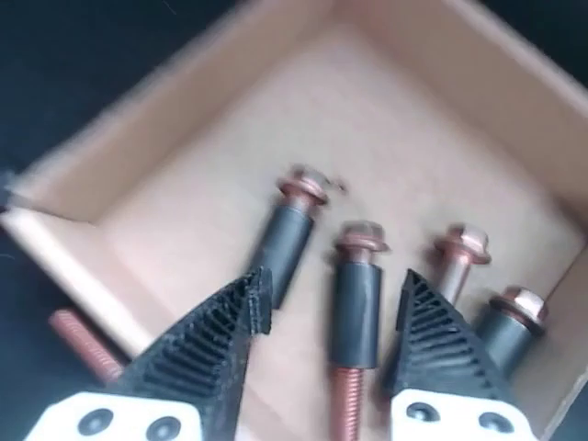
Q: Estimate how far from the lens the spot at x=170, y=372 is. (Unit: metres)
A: 0.087 m.
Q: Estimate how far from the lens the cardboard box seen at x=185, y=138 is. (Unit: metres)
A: 0.162 m.
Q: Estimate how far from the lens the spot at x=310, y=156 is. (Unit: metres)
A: 0.168 m.
